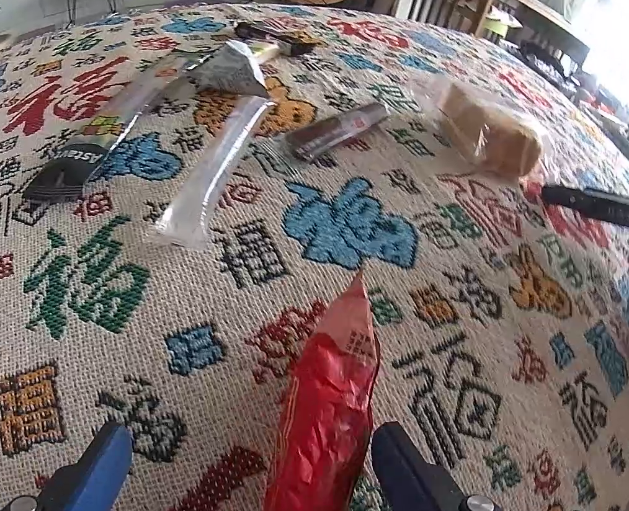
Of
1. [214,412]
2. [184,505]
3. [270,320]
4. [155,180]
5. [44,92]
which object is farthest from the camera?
[44,92]

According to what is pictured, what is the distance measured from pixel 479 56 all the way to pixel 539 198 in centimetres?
43.3

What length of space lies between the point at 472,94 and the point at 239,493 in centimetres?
31.4

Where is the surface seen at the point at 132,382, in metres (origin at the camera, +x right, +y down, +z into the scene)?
(-0.070, 0.048, 0.130)

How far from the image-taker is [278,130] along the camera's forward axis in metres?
0.26

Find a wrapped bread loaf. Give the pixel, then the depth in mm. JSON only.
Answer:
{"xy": [492, 133], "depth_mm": 261}

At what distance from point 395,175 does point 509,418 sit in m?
0.16

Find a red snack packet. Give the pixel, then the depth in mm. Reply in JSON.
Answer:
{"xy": [322, 428], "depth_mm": 103}

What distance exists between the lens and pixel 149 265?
0.17m

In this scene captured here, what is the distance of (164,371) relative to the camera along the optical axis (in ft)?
0.45

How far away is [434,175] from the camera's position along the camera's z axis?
0.26 meters

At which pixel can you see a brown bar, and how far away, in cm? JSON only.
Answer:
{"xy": [337, 131], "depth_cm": 24.7}

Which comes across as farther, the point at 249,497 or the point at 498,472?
the point at 498,472

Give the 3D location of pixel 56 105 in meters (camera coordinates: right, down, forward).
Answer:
(-0.200, -0.135, 0.244)

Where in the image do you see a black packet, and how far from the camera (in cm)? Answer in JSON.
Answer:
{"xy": [71, 167], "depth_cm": 18.2}

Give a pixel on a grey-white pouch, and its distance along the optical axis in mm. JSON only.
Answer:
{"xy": [235, 65], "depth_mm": 258}

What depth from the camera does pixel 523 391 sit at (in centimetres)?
16.9

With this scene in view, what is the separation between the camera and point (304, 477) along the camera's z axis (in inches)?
3.64

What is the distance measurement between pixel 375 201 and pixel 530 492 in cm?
18.0

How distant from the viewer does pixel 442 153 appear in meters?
0.29

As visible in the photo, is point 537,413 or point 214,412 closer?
point 214,412

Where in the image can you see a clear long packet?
(213, 173)

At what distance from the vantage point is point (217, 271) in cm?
17.2
